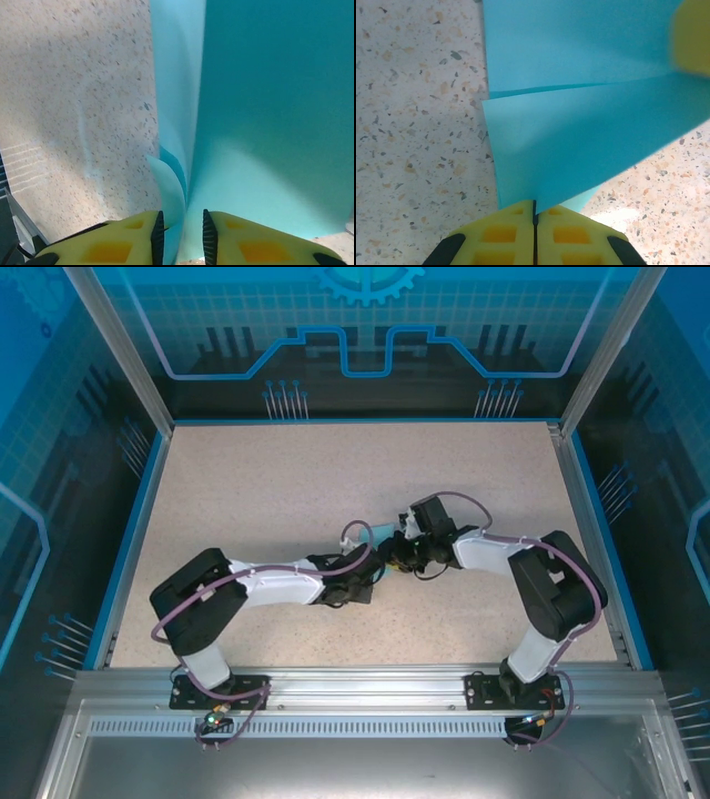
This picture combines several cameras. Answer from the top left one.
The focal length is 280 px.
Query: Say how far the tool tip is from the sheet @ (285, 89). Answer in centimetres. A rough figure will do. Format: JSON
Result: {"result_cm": 6}
